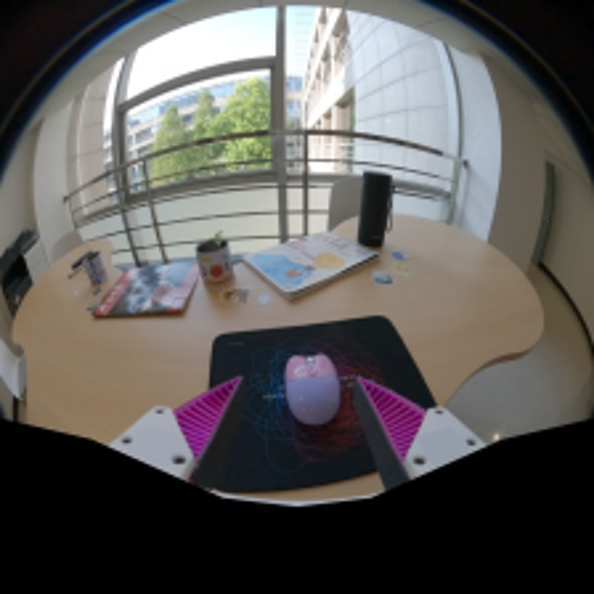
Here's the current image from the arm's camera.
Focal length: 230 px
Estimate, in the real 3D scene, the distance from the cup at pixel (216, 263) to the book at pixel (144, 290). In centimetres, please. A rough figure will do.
Straight line: 21 cm.
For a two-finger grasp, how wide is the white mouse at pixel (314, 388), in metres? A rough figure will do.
Just about 0.06 m.
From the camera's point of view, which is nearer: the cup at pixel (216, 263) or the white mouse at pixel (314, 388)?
The closer one is the white mouse.
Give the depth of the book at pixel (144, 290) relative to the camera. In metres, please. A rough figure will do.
About 0.46 m from the camera.
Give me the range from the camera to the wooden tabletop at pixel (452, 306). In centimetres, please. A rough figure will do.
42 cm or so.
